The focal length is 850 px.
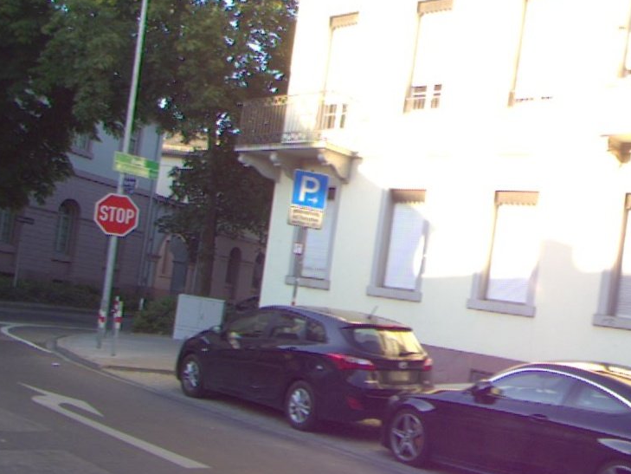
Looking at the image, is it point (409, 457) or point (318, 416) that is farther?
point (318, 416)

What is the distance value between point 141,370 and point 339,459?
6711mm

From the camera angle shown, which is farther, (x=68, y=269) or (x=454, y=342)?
(x=68, y=269)

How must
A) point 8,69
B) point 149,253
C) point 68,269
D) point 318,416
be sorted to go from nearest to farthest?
point 318,416, point 8,69, point 68,269, point 149,253

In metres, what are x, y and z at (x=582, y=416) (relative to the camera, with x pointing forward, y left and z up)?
(7.56, -2.45, -1.59)

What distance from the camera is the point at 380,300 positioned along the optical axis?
16.9 metres

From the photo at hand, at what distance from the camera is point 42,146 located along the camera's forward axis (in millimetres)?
31878

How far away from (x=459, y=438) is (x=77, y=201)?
36.5 meters

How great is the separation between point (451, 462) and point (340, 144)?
1092 cm

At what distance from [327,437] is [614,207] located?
19.0 feet

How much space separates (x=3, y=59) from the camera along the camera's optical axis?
29.1 m

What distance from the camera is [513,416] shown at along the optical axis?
8.13 m

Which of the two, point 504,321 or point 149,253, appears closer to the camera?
point 504,321

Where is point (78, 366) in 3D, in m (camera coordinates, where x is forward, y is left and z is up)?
(15.00, 3.73, -2.08)

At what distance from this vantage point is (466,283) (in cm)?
1516

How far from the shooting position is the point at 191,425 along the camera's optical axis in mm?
10173

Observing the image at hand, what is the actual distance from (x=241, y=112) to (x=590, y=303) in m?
11.5

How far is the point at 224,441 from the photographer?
939 cm

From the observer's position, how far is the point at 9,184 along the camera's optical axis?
30757mm

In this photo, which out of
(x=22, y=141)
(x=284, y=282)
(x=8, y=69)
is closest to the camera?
(x=284, y=282)

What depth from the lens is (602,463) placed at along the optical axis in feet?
24.1

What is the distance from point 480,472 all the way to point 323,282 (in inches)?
401

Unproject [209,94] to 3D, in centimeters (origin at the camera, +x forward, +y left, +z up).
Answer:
(2166, 234, 317)
